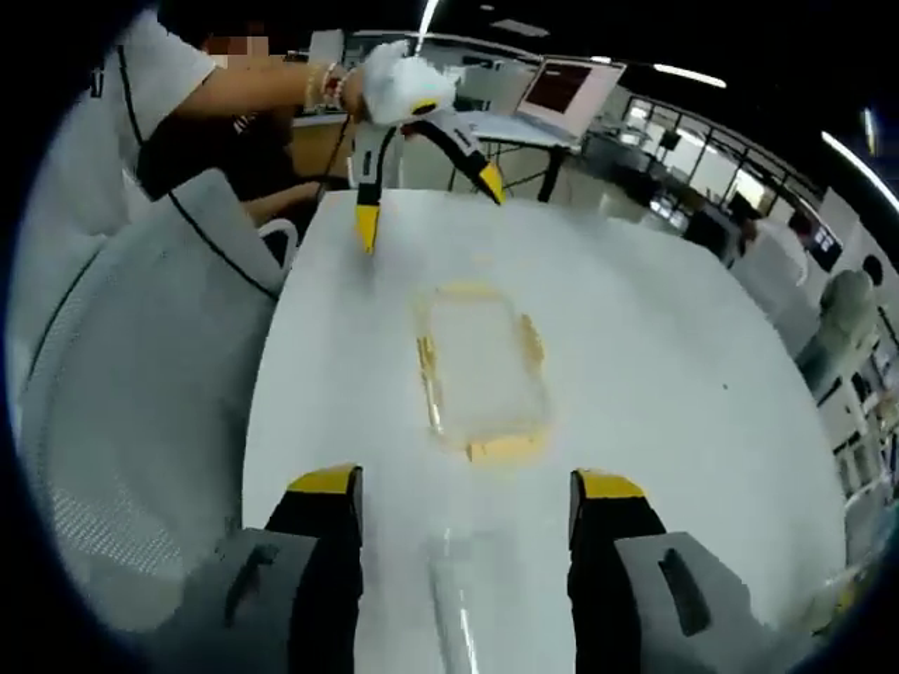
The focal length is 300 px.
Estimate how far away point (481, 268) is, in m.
0.38
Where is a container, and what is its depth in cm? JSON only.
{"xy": [458, 596], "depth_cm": 14.8}
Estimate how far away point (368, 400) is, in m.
0.24
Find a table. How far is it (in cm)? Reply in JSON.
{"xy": [660, 351], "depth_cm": 34.3}
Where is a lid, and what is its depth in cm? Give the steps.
Position in the image: (481, 368)
Opposite edges: (421, 376), (543, 364)
Size in pixels = √((543 − 421)² + (376 − 364)²) = 123 px
Real size ≈ 11.8 cm
Depth = focal length × real size ÷ size in pixels = 300 × 11.8 ÷ 123 = 28.8 cm
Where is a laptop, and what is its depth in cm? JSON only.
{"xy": [555, 96], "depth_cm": 52.6}
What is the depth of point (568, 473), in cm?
22.0
